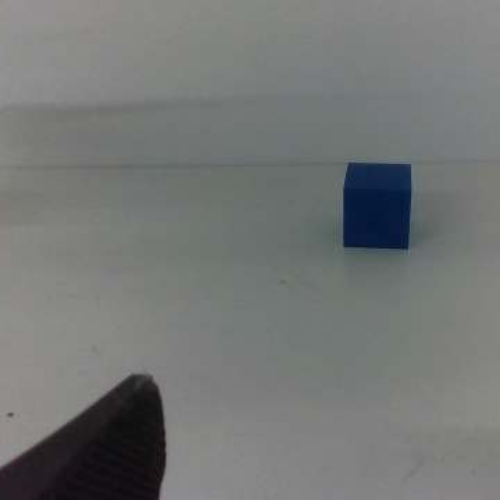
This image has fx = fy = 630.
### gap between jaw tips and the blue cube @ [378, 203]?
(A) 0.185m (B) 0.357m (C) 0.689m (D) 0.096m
(B) 0.357m

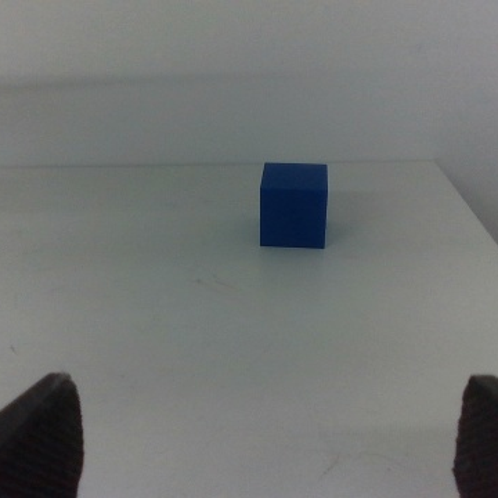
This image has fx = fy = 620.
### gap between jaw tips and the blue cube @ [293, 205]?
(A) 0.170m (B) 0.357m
(B) 0.357m

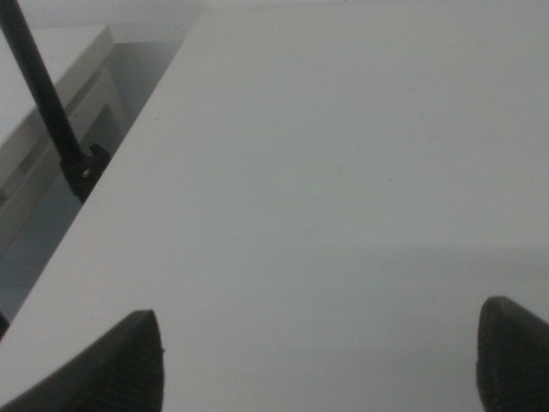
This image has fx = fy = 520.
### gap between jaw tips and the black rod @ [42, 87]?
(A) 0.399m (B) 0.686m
(A) 0.399m

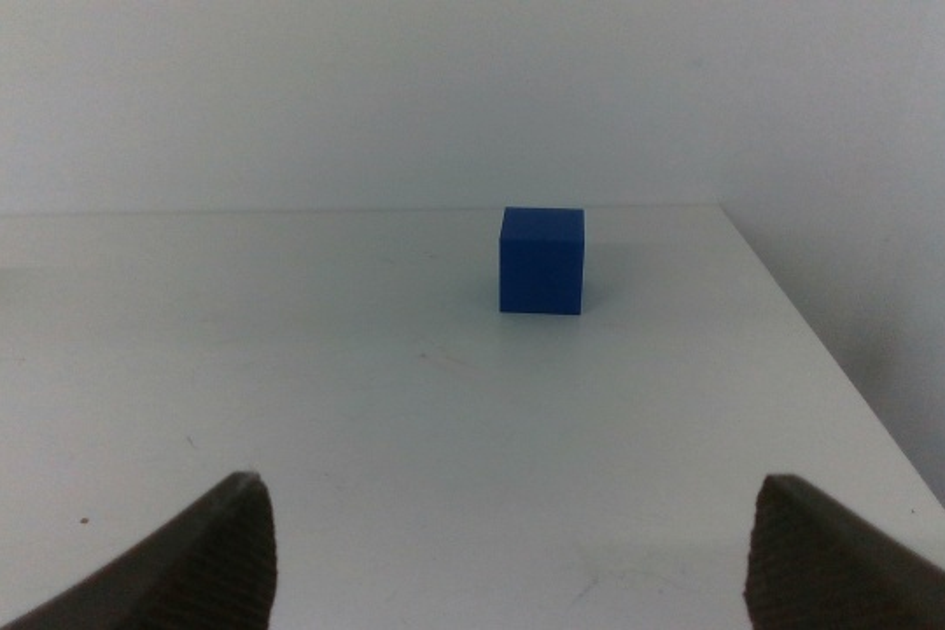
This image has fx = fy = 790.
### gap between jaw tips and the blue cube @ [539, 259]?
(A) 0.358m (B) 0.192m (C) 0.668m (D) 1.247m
(A) 0.358m

